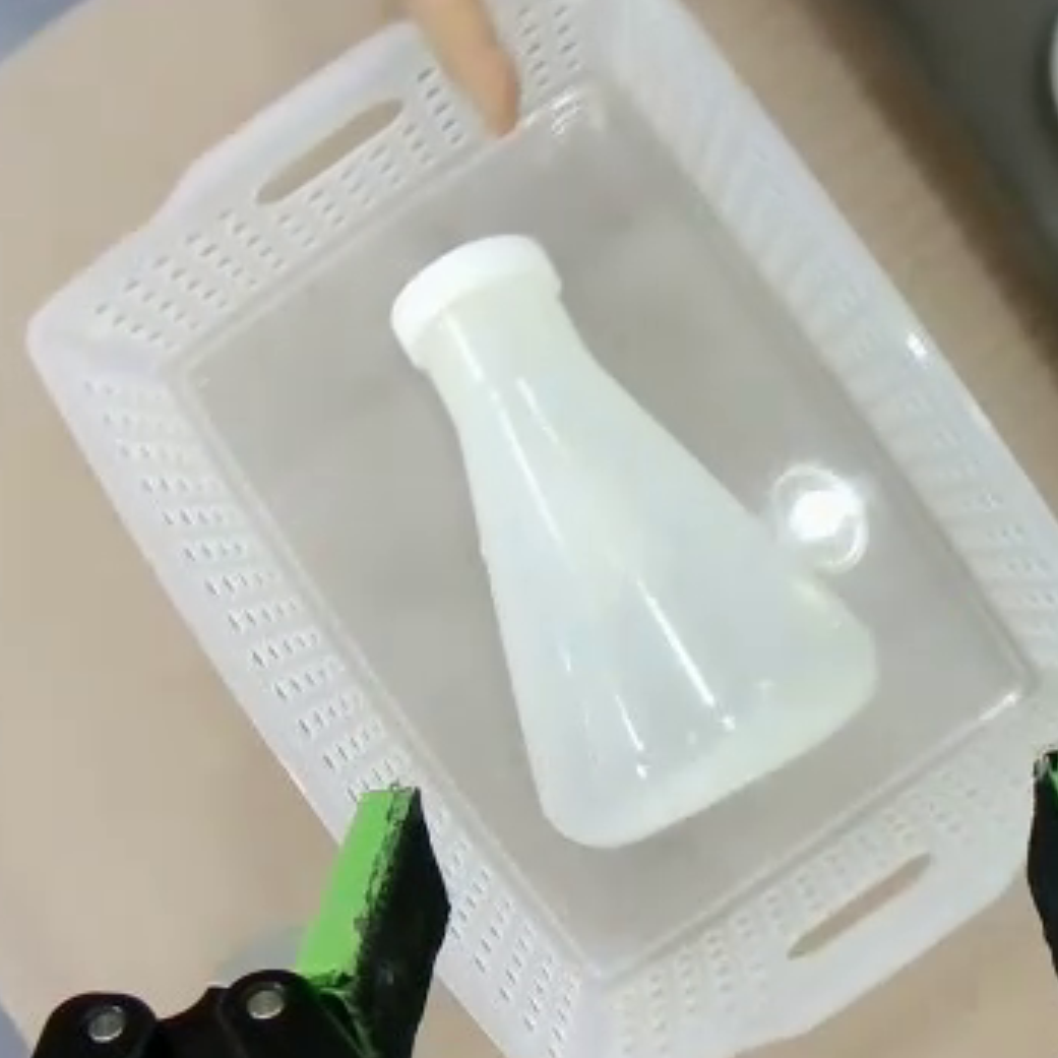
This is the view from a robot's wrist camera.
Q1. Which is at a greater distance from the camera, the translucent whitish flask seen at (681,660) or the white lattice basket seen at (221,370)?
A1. the white lattice basket

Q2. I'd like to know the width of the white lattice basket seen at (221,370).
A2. 20.7cm

